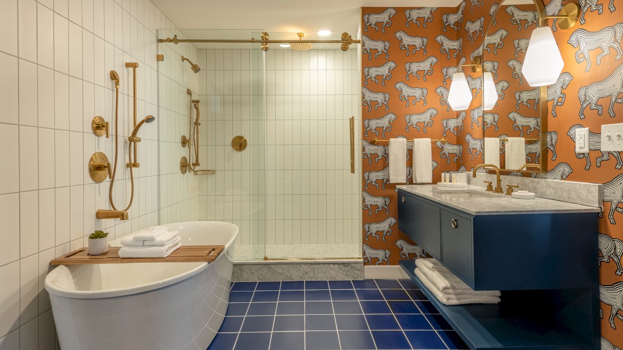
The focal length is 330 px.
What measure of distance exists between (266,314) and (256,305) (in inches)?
6.7

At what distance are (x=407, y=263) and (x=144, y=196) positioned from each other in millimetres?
2281

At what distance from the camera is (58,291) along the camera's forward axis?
135cm

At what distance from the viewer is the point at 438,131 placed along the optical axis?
3.10 meters

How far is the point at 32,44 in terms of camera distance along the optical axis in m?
1.57

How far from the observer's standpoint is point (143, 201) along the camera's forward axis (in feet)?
8.64

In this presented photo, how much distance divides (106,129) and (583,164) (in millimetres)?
2730

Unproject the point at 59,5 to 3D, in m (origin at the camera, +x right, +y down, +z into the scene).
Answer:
(-1.35, -0.91, 1.76)

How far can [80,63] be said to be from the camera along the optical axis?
1.91 metres

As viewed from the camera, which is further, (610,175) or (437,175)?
(437,175)

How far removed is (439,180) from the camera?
3.13 meters

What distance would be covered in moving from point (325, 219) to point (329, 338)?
1548mm

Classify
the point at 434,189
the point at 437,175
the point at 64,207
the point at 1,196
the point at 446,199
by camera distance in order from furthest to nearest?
the point at 437,175
the point at 434,189
the point at 446,199
the point at 64,207
the point at 1,196

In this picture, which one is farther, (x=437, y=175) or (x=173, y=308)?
(x=437, y=175)

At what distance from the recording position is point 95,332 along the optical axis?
138 centimetres

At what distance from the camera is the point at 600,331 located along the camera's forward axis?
1.62 meters

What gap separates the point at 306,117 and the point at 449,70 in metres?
1.42

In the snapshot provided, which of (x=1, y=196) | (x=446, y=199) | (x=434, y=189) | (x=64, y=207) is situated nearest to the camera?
(x=1, y=196)

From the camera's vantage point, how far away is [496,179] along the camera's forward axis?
243 centimetres

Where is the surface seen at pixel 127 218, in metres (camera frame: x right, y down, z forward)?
(-1.19, 0.28, 2.13)

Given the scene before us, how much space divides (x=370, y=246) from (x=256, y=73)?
6.26ft

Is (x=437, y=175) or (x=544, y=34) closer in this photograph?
(x=544, y=34)

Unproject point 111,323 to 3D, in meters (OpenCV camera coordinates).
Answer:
(-0.84, 0.63, 1.38)
